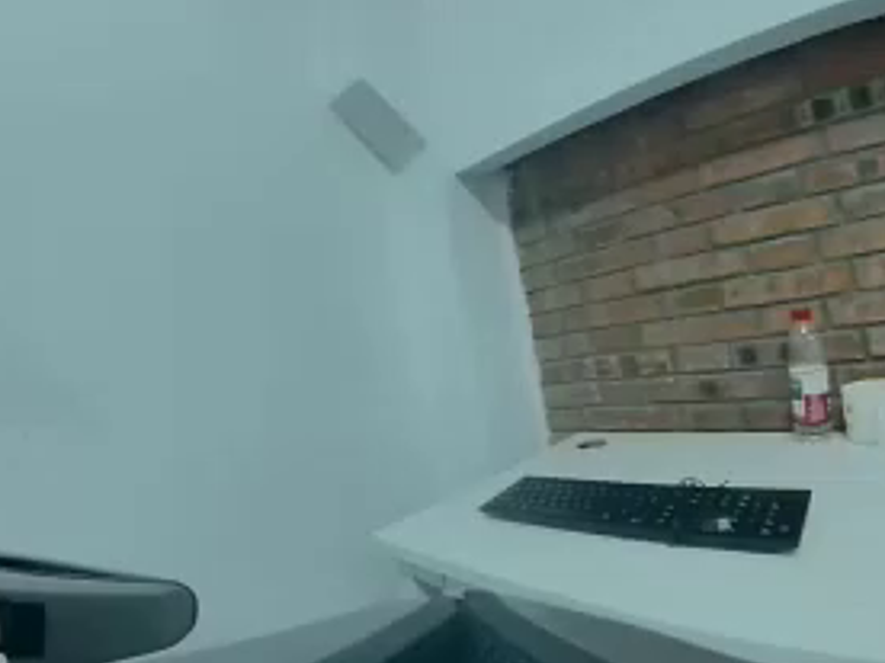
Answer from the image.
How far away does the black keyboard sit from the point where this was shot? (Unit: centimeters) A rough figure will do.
54 cm
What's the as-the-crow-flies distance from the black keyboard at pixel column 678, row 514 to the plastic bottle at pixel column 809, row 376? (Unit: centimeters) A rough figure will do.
38 cm
